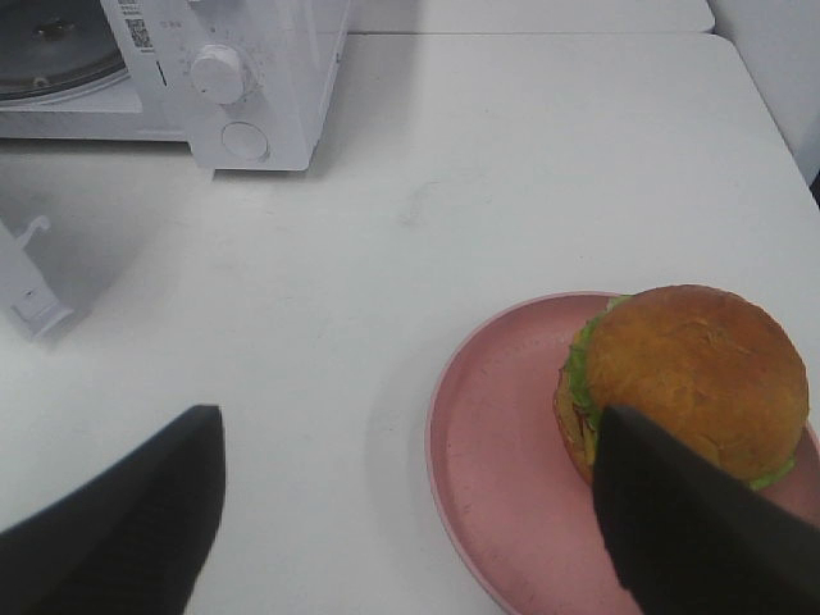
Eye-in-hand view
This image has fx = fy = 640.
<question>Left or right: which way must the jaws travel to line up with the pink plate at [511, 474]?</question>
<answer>Right</answer>
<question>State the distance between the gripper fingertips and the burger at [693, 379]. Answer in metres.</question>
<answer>0.217 metres</answer>
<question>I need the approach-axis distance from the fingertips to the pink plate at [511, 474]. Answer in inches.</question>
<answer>7.9 inches</answer>
